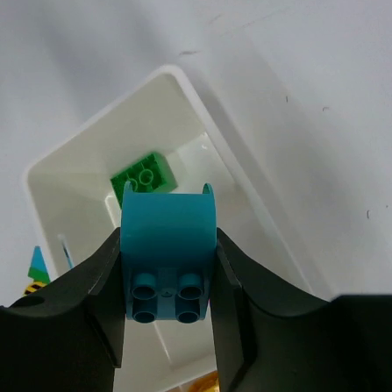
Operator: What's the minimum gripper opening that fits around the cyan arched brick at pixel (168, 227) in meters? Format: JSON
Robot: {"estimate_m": 0.031}
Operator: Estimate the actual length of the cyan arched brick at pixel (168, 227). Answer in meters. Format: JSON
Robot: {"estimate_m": 0.047}
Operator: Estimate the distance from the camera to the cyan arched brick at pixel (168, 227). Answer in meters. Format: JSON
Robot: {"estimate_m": 0.114}
